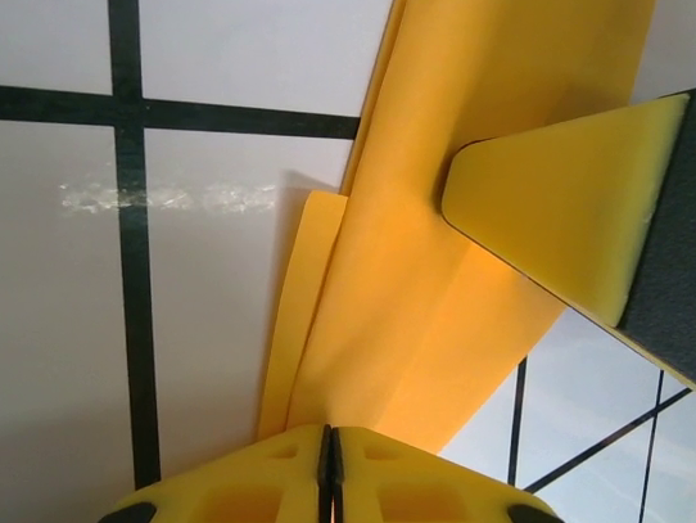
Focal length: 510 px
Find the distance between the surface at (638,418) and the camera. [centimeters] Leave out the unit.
19.8
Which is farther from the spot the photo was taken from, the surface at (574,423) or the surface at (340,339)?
surface at (574,423)
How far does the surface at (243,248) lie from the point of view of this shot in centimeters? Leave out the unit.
8.1
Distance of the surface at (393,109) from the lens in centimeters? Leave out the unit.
9.4
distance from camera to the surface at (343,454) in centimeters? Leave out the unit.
7.8
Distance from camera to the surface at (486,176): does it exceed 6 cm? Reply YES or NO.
YES.
